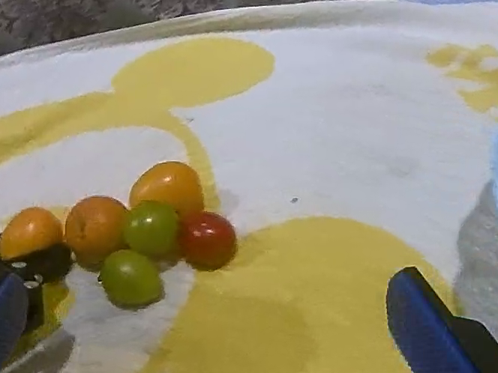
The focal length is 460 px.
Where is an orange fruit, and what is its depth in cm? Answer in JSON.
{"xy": [171, 184], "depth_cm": 25.5}
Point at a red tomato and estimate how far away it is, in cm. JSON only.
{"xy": [205, 235], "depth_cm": 22.9}
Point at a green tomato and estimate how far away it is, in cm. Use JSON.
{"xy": [130, 279], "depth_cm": 21.9}
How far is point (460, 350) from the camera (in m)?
0.074
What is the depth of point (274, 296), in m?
0.212
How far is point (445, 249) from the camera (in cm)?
20.2
